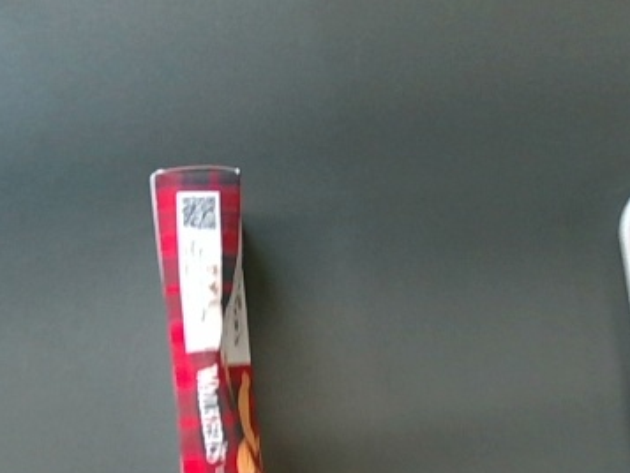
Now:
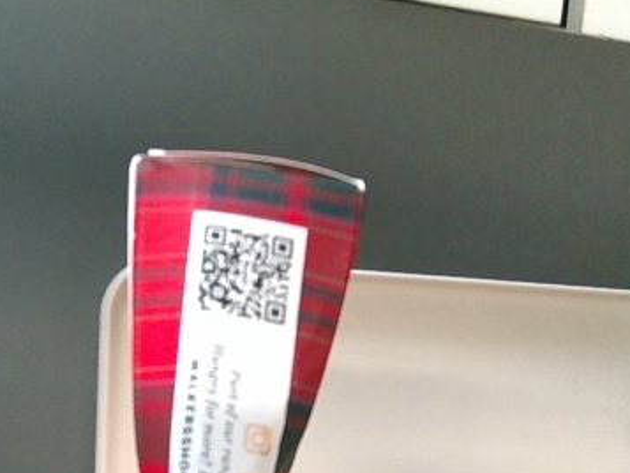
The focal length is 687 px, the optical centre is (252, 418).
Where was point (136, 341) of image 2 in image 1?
moved
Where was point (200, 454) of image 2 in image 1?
moved
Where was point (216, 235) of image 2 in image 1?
moved
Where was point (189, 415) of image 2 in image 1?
moved
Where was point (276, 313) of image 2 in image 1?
moved
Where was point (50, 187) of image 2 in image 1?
[542, 138]
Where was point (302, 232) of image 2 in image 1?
moved
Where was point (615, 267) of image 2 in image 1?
out of view
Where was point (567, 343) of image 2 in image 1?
out of view
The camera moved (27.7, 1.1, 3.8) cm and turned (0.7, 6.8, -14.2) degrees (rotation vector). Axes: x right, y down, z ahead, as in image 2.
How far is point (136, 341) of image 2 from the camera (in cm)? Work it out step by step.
Match in image 1: it moved, so can't triangulate
Estimated depth ≈ 11.2 cm
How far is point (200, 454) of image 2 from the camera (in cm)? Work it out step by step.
Match in image 1: it moved, so can't triangulate
Estimated depth ≈ 10.7 cm
